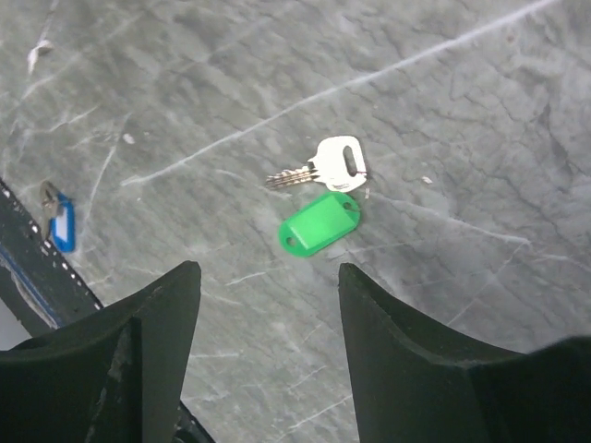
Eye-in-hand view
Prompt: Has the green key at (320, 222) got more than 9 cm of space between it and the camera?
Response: yes

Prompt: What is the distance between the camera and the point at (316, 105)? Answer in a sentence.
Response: It's about 18.2 cm away.

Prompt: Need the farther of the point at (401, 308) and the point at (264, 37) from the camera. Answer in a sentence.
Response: That would be the point at (264, 37).

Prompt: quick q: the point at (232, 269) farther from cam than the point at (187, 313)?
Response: yes

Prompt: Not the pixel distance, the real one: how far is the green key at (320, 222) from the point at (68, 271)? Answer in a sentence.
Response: That's roughly 22.8 cm.

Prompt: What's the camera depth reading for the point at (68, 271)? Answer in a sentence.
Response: It's roughly 31.2 cm from the lens.

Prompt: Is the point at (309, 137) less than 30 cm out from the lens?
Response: yes

